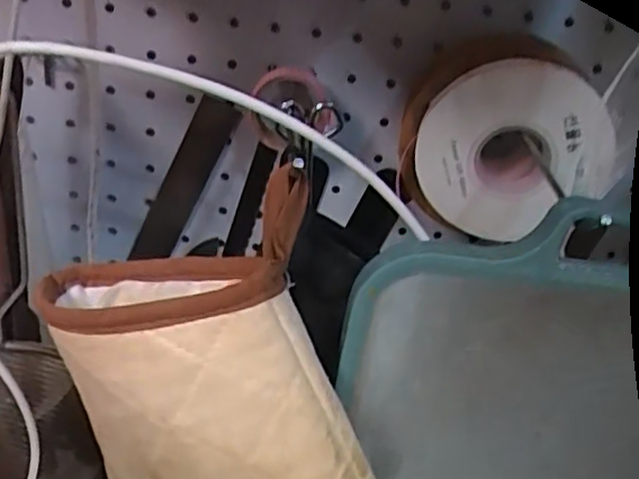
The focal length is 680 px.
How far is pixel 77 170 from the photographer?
0.452 metres

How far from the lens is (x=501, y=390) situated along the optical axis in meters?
0.304

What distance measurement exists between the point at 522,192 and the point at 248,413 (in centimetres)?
20.7

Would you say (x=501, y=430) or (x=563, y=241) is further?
(x=501, y=430)

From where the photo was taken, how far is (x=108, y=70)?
41.4cm

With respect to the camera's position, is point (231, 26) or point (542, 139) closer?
point (542, 139)

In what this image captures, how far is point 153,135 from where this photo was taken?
44.0cm

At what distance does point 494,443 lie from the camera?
319 millimetres

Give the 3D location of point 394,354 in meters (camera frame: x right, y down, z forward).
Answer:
(0.032, 0.049, 0.291)

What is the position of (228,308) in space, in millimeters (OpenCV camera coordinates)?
(-35, 26, 260)

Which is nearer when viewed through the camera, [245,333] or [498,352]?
[245,333]

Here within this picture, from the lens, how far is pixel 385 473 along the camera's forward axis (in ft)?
1.070

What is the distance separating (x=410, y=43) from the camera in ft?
1.362

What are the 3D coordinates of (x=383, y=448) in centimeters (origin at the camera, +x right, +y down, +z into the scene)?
(3.0, 9.7, 31.6)

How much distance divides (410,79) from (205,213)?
0.544 ft

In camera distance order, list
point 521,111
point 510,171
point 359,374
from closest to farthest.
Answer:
point 359,374, point 521,111, point 510,171

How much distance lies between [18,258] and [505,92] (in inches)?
10.71

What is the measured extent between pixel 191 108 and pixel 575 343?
267mm

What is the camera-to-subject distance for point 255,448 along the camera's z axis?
270 mm

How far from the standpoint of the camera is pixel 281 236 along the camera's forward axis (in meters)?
0.267

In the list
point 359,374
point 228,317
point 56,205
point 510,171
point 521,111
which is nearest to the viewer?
point 228,317

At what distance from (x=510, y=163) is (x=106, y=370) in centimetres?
25.5

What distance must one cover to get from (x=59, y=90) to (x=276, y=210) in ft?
0.773
